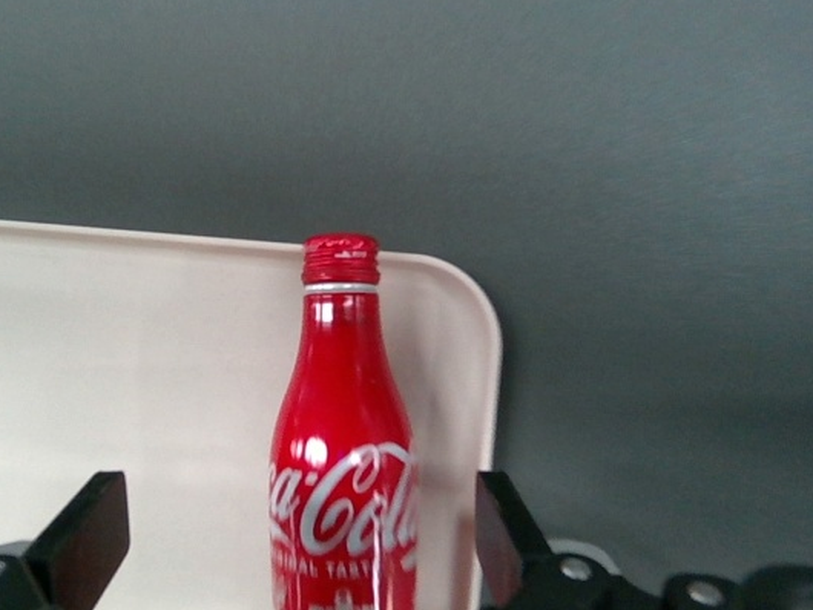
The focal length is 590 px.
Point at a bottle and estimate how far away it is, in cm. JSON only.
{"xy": [342, 431], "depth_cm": 19.5}
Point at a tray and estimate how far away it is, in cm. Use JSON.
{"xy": [65, 371], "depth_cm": 26.8}
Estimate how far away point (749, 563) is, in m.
0.22
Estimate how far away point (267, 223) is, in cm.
26.1
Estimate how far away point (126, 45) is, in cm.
28.1
